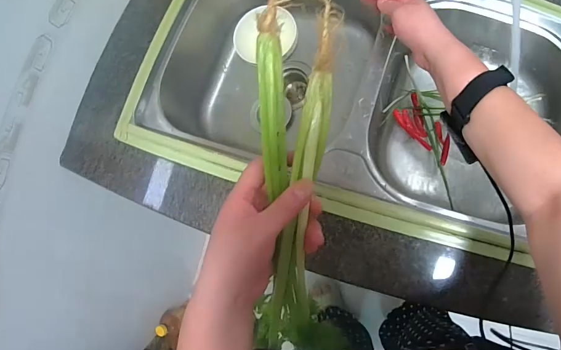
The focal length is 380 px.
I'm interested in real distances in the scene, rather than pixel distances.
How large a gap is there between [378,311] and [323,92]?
100.0cm

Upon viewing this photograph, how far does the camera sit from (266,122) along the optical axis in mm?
296

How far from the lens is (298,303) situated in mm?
367

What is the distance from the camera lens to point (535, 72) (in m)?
0.542

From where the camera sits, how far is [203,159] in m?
0.580

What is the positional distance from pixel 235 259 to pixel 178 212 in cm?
32.5

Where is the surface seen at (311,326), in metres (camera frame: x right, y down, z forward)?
(0.029, 0.169, 0.399)

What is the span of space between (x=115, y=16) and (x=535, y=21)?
767 mm

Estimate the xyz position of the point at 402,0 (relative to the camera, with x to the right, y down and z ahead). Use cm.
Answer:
(13.8, -21.0, 40.1)

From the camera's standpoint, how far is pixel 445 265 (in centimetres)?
45.2

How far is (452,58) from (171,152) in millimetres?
437

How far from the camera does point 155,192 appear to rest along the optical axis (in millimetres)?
588

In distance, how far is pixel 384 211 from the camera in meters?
0.487

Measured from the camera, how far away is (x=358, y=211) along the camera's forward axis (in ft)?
1.627

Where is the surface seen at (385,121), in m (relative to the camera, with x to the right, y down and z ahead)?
(0.175, -0.091, 0.615)

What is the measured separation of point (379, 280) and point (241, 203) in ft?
0.858

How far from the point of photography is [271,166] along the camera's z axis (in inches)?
12.11
